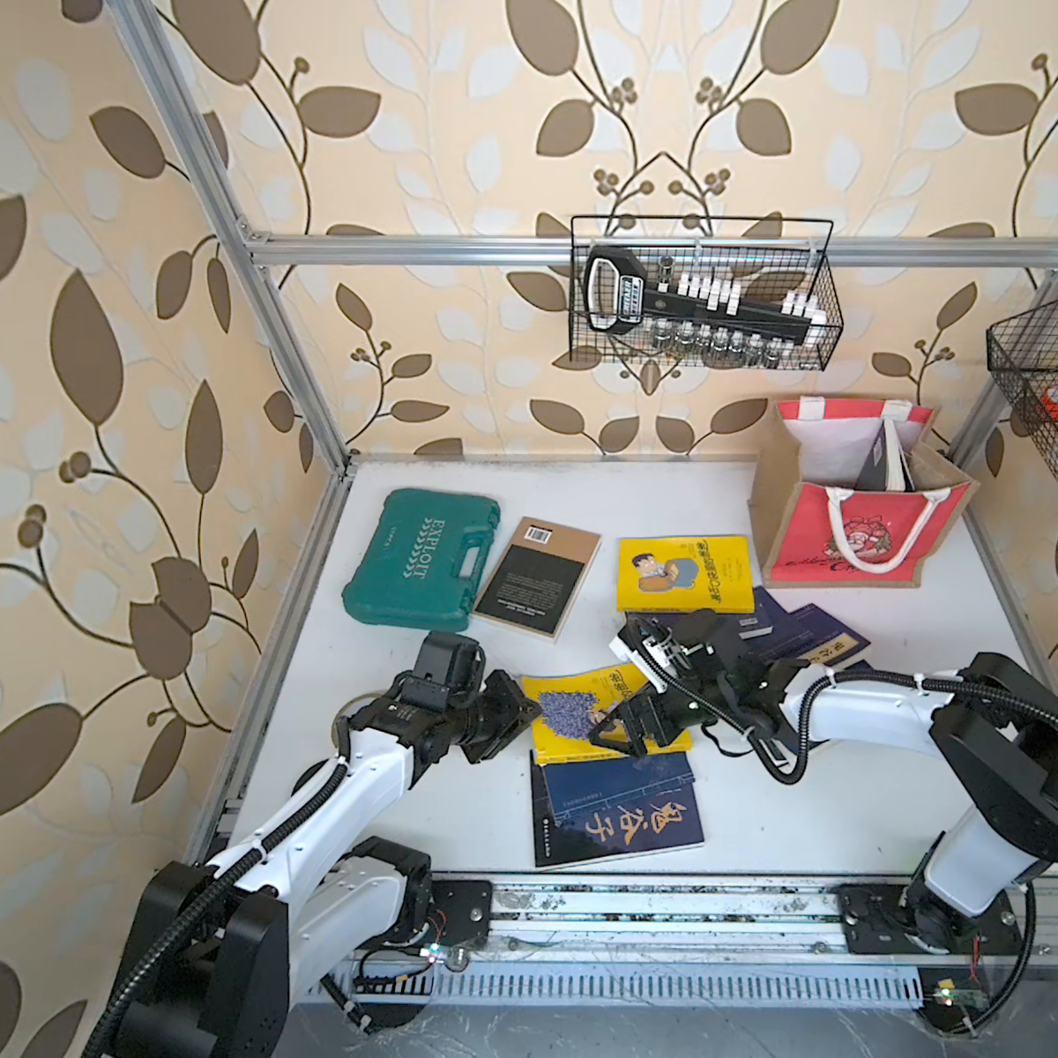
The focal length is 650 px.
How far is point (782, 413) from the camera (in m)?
0.969
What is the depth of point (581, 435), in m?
1.221
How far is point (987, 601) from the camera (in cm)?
102.9
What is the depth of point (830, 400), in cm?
98.1
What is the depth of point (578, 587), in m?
1.035
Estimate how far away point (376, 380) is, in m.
1.129
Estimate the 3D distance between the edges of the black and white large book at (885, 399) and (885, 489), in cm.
15.2
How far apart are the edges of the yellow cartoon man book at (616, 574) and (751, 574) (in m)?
0.213
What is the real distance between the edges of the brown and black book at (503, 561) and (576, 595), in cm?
13.6
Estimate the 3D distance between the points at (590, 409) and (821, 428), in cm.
40.3
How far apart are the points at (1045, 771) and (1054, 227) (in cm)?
81.0
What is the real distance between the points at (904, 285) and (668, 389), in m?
0.394
